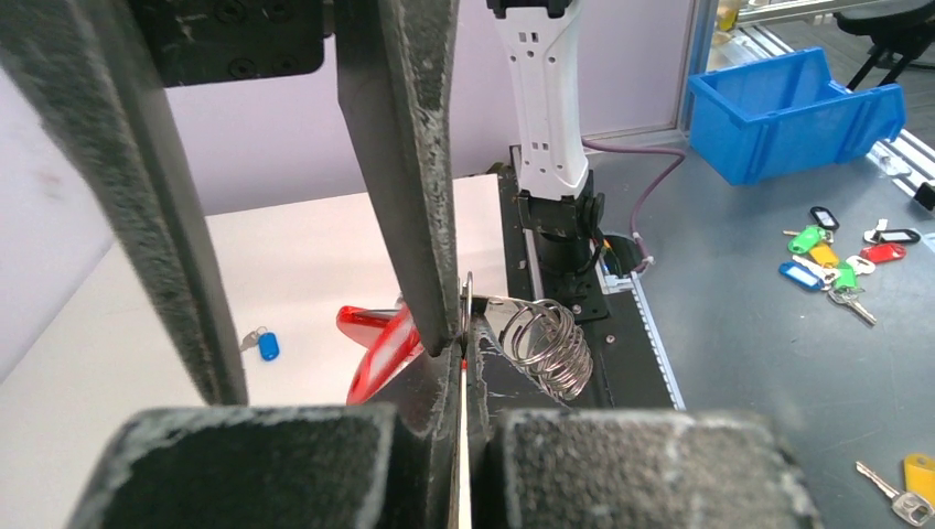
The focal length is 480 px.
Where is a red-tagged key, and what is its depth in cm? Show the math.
Pixel: (888, 252)
Endpoints: (863, 257), (906, 248)
Size in the image = sqrt((906 - 863)**2 + (257 - 248)**2) = 44 px
Actual size ~ 5.0 cm
Distance = focal length * actual size / size in the image = 480 * 5.0 / 44 = 54.5 cm
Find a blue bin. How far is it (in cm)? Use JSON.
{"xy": [781, 121], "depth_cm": 60.0}
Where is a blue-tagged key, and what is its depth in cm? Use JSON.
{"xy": [793, 270], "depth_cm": 55.0}
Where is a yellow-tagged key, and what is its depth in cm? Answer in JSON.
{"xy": [913, 462], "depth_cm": 39.4}
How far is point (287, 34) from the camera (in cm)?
10.8
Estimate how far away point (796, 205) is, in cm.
63.2
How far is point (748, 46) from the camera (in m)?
0.975
